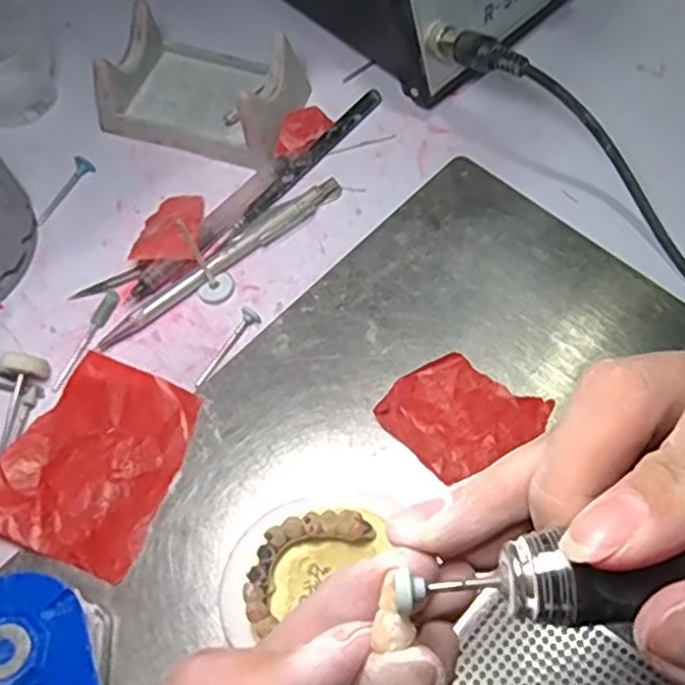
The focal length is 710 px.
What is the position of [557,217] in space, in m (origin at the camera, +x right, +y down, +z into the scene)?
(0.112, -0.065, 0.356)

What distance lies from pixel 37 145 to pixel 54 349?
5.00 inches

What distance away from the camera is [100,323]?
0.34 metres

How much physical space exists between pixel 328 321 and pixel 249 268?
0.05 m

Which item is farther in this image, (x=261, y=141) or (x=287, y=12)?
(x=287, y=12)

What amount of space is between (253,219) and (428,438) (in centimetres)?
14.5

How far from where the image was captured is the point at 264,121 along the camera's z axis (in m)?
0.36

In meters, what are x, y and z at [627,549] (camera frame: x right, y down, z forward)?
(0.052, 0.038, 0.125)

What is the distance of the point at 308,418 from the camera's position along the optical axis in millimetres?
316

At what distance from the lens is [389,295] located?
0.34 metres

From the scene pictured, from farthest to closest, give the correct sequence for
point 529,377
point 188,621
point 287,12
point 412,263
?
point 287,12 → point 412,263 → point 529,377 → point 188,621

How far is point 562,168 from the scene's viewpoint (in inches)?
14.49

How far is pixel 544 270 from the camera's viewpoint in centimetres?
34.1

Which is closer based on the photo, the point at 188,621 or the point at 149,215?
the point at 188,621

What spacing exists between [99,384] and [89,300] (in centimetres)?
5.0

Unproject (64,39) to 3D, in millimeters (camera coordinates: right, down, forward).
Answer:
(-162, -179, 430)

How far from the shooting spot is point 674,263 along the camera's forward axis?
33.5 cm

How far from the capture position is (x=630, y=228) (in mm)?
350

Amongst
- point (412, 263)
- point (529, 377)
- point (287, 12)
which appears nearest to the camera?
point (529, 377)

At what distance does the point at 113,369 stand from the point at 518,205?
21.3cm

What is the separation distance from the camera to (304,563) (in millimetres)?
270

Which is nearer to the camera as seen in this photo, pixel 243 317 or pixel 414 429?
pixel 414 429

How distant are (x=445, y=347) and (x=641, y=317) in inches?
3.78
